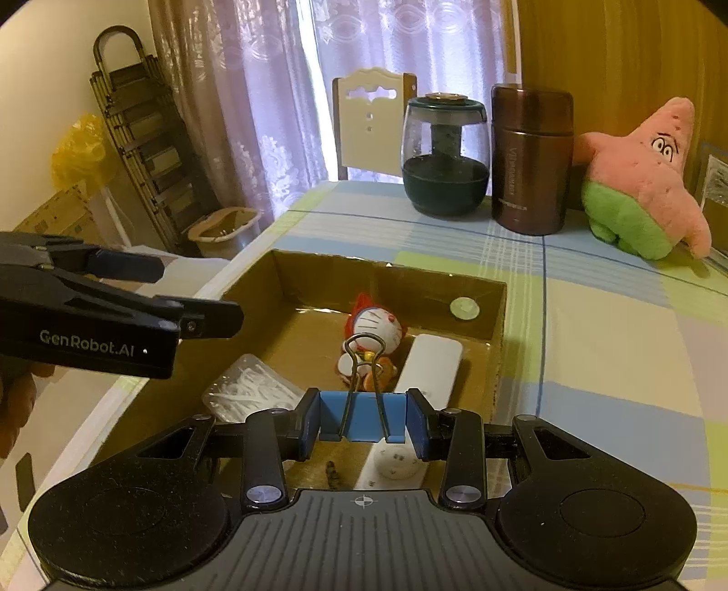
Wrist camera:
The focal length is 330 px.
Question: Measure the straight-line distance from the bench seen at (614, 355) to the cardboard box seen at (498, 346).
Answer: Approx. 0.140m.

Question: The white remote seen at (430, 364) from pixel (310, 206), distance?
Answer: Approx. 0.372m.

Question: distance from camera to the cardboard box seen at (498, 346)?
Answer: Approx. 0.217m.

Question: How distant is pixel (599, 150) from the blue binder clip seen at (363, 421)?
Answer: Approx. 0.449m.

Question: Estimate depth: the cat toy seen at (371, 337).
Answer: Approx. 0.246m.

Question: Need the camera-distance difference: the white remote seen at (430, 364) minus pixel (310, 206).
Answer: Approx. -0.276m.

